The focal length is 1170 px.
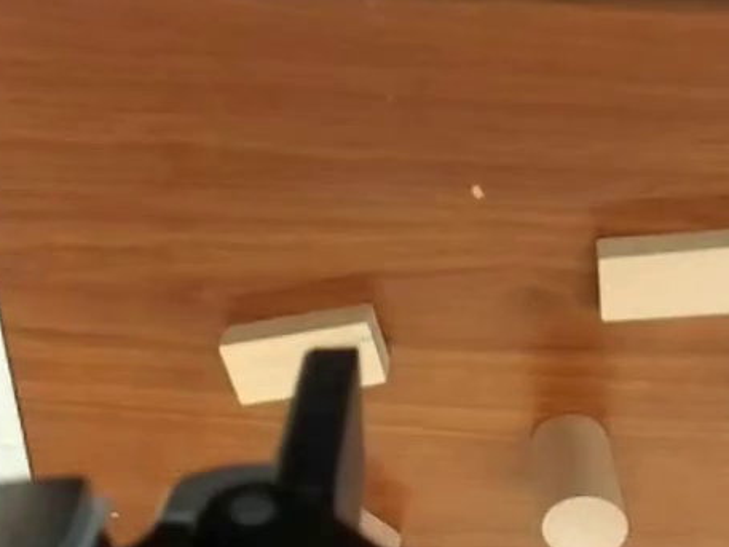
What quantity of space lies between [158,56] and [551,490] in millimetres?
215

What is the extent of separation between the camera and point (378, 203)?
0.437 meters

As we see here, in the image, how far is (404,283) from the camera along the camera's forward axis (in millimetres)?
455

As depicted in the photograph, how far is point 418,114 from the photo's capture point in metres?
0.414

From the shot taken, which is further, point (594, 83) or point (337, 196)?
point (337, 196)

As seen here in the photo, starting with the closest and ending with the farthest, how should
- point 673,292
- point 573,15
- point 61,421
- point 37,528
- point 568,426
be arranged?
point 37,528 < point 573,15 < point 673,292 < point 568,426 < point 61,421

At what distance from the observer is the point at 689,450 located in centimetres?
47.7

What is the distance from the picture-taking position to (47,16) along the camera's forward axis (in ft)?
1.373

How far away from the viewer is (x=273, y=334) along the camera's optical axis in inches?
18.17

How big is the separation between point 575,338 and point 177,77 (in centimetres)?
18.0

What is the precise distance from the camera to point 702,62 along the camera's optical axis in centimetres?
38.5

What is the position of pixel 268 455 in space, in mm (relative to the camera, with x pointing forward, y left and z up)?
(511, 40, -78)

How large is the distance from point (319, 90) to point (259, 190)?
0.159 feet

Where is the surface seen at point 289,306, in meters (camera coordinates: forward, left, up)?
(0.468, 0.029, -0.013)

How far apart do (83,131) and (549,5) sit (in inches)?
6.95

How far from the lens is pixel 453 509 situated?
0.512m

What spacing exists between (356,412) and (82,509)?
3.8 centimetres

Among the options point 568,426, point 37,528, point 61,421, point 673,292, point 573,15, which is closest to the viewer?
point 37,528

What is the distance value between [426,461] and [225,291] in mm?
113

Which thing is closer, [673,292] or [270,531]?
[270,531]

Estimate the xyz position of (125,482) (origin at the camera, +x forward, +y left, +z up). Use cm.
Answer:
(53.1, 10.4, -9.2)

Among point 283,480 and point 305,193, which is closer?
point 283,480

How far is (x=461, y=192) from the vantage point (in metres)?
0.429
